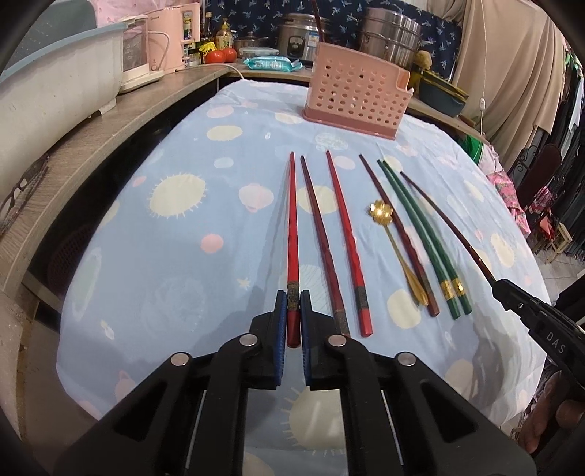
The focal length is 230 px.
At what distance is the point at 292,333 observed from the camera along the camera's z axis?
4.29 inches

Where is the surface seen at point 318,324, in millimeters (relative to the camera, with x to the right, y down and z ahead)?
(10, 35, 86)

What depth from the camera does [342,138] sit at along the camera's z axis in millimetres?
330

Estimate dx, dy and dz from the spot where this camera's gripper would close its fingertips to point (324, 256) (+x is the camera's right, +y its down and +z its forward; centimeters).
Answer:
(2.6, -1.9, 5.4)

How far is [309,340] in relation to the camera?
0.077 meters

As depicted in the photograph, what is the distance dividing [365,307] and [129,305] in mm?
181

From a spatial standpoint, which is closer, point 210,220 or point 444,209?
point 210,220

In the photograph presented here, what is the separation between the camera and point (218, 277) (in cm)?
16.1

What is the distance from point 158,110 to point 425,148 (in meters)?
0.513

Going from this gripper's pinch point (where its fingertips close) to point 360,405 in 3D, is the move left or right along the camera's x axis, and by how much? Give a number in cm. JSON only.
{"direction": "right", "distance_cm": 1.7}

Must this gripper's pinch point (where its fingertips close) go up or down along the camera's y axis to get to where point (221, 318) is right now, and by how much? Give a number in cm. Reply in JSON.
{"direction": "down", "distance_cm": 2.1}

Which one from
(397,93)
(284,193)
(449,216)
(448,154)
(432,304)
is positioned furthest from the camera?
(448,154)

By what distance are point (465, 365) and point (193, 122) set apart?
0.477 metres

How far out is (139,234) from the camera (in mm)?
172

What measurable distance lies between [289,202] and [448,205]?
0.234 meters

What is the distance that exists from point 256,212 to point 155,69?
0.657 metres

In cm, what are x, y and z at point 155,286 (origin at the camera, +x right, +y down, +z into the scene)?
(-10.5, 3.7, 14.7)

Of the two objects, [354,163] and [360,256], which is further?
[354,163]

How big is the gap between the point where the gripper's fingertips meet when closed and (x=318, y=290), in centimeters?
4.0

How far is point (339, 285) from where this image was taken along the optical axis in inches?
6.70

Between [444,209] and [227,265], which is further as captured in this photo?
[444,209]

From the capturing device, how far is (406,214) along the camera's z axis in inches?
9.38

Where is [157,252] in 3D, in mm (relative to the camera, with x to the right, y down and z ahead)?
(-114, 13, 164)

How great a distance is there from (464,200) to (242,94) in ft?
1.588

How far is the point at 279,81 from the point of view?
24.02 inches

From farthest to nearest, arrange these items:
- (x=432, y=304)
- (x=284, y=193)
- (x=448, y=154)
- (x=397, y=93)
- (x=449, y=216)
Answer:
1. (x=448, y=154)
2. (x=397, y=93)
3. (x=449, y=216)
4. (x=284, y=193)
5. (x=432, y=304)

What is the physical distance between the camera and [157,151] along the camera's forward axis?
0.839 feet
